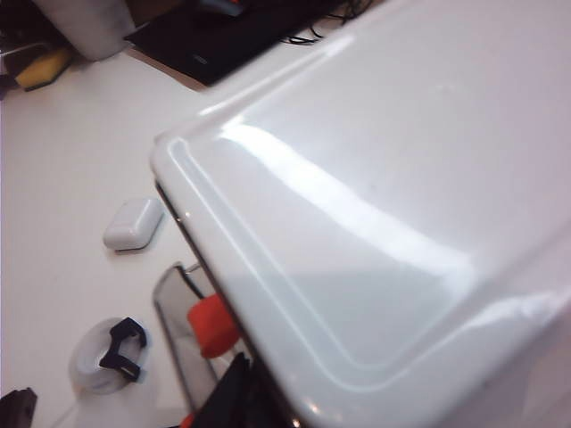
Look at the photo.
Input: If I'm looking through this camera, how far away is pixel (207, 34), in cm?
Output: 65.0cm
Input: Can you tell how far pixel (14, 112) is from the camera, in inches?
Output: 29.6in
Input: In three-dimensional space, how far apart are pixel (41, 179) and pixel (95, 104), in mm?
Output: 183mm
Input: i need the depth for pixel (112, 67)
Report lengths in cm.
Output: 76.3cm
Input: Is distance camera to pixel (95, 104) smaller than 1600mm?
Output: yes
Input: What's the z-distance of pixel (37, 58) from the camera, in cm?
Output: 87.8cm
